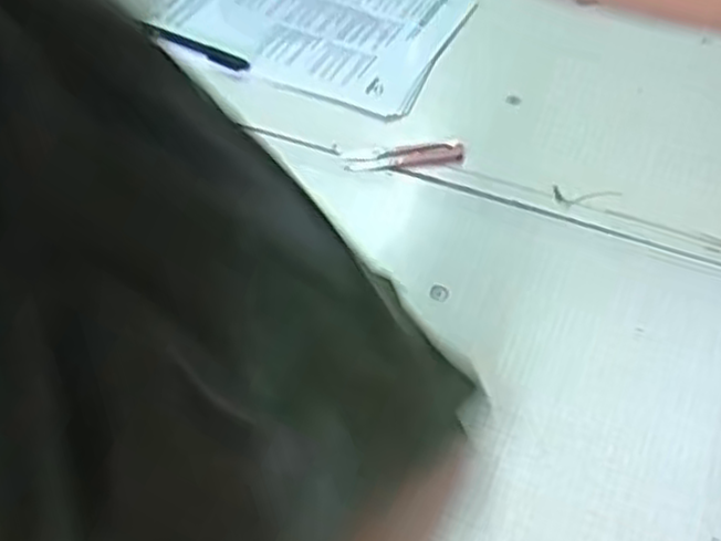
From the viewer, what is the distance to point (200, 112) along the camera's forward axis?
381mm

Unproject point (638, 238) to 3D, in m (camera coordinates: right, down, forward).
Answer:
(0.223, -0.026, 0.659)

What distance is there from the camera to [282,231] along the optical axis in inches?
16.14

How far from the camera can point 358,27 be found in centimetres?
79.9

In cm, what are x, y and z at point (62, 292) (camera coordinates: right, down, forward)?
(-11.9, 0.9, 34.3)

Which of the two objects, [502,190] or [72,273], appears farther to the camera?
[502,190]

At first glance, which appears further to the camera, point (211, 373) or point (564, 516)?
point (564, 516)

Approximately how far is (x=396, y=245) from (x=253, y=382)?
275 millimetres

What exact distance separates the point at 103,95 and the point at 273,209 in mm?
94

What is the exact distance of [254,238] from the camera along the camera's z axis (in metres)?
0.404

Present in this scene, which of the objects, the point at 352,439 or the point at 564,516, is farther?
the point at 564,516

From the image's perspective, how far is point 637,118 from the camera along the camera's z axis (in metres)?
0.725

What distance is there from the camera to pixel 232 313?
15.66 inches

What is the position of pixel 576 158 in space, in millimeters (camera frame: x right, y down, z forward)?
(200, -103, 764)

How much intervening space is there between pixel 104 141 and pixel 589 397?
377mm

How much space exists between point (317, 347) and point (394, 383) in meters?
0.056

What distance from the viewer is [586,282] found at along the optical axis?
0.640 meters

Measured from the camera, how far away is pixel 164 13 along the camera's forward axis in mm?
843

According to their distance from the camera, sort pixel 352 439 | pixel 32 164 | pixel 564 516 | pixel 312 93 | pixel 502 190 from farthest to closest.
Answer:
1. pixel 312 93
2. pixel 502 190
3. pixel 564 516
4. pixel 352 439
5. pixel 32 164

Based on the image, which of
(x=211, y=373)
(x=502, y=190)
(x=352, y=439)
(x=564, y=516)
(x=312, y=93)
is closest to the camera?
(x=211, y=373)

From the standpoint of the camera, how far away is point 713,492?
0.532 metres

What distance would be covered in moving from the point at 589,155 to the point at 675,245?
140 millimetres

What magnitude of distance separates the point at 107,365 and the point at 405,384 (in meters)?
0.169
